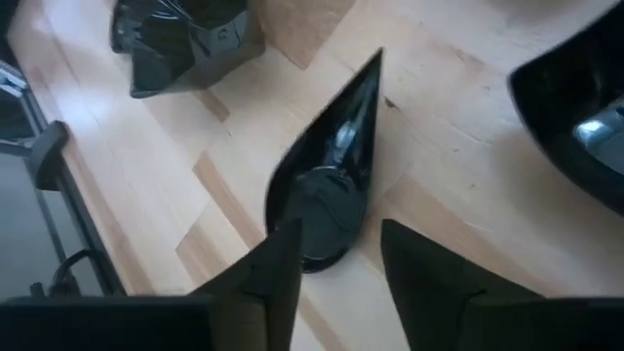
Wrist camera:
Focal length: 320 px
finger alignment to the squarish plate at pixel (597, 107): 74 mm to the right; 43 mm up
